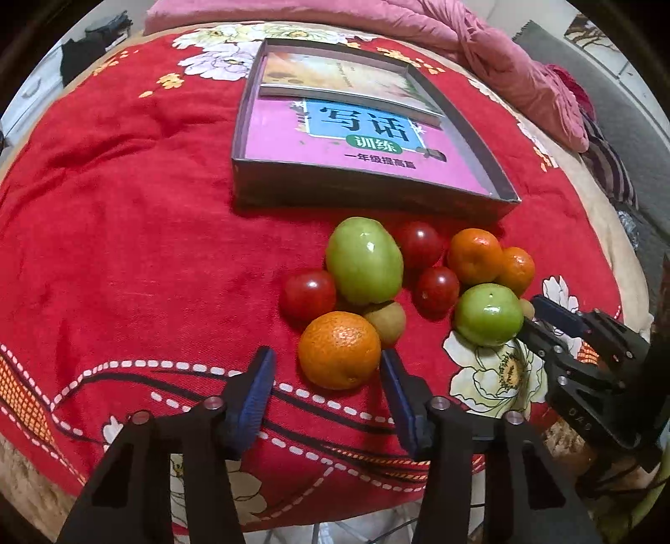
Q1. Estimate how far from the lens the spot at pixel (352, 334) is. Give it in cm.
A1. Roughly 11.0 cm.

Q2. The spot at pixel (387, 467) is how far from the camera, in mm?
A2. It's about 120 mm away.

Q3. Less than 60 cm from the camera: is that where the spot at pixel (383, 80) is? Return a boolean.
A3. True

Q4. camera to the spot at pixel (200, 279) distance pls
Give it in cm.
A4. 12.4 cm or so.

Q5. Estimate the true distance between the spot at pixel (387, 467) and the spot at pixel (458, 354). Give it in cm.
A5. roughly 8.3 cm

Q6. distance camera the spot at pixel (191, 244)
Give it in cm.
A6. Maybe 12.8 cm.

